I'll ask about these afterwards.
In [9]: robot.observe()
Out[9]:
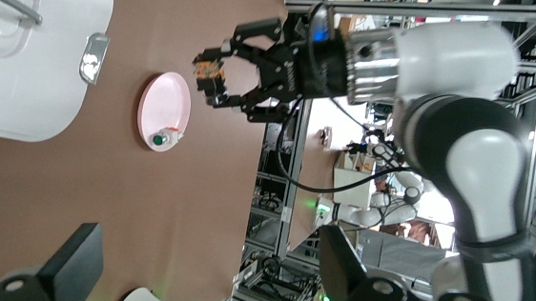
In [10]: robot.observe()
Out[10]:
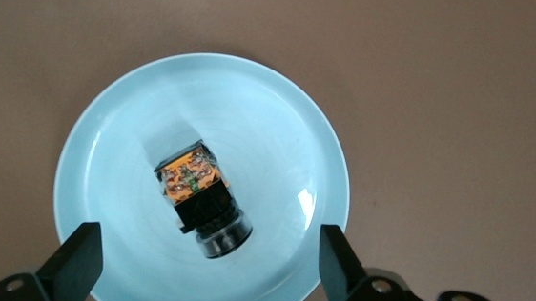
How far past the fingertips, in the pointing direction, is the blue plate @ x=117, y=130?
Approximately 0.078 metres.

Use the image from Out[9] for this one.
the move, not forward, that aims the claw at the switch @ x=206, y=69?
0.032 metres to the left and 0.081 metres up in the gripper's frame.

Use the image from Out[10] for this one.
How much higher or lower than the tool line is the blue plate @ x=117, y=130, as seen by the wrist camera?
The blue plate @ x=117, y=130 is 0.039 metres up.

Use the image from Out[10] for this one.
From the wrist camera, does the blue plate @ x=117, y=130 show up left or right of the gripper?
Pretty sure it's left.

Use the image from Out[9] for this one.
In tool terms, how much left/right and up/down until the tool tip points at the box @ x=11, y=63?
0.216 metres to the left and 0.086 metres up should do it.

